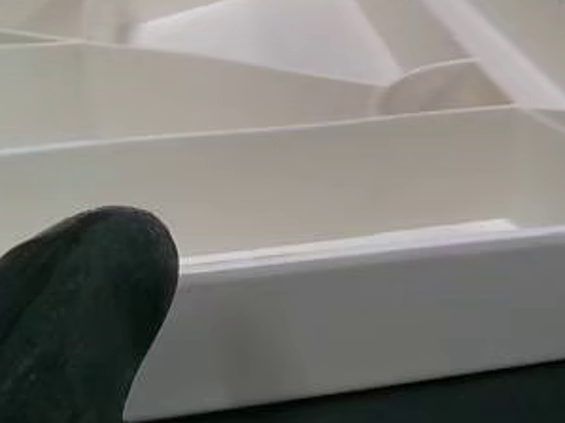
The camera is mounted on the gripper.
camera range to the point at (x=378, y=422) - 6.1 inches
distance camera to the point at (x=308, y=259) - 5.4 inches
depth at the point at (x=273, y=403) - 6.2 inches
